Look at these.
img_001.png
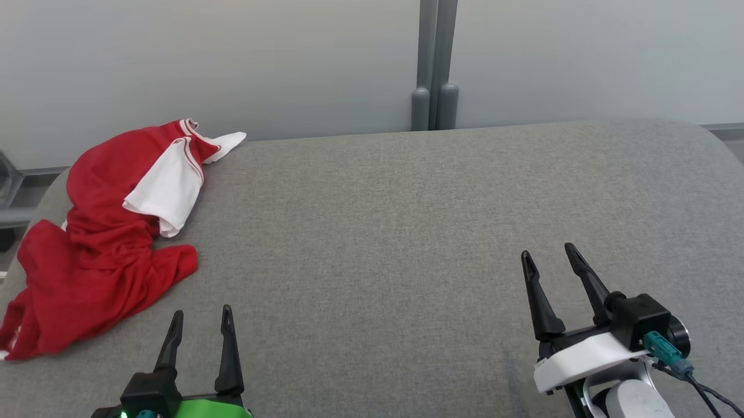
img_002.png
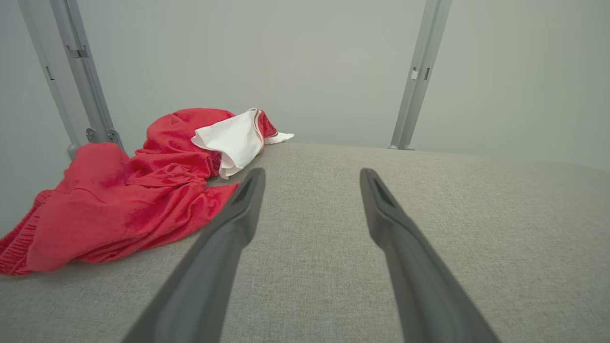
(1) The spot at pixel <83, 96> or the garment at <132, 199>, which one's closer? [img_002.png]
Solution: In the comparison between the garment at <132, 199> and the spot at pixel <83, 96>, the closer to the camera is the garment at <132, 199>.
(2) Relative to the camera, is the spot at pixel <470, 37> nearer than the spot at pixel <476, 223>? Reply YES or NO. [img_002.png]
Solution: NO.
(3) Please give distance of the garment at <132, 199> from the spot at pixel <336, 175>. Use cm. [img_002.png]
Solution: The vector from the garment at <132, 199> to the spot at pixel <336, 175> has a length of 26.1 centimetres.
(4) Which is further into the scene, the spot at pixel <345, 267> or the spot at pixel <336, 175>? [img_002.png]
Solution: Of the pair the spot at pixel <345, 267> and the spot at pixel <336, 175>, the one farther out is the spot at pixel <336, 175>.
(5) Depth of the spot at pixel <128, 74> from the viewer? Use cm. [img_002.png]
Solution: The spot at pixel <128, 74> has a depth from the camera of 70.6 centimetres.
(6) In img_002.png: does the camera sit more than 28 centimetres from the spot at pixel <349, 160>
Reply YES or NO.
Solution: YES.
